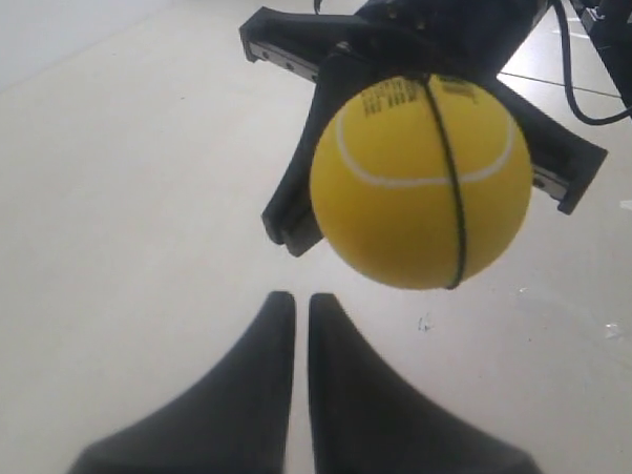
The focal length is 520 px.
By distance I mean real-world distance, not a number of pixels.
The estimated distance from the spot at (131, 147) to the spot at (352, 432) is 47.3 cm.
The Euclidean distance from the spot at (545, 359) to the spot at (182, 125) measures 39.2 cm.
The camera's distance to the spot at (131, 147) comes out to 48.7 cm.
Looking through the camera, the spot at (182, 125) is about 52.7 cm away.
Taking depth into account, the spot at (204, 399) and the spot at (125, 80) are 59.9 cm apart.
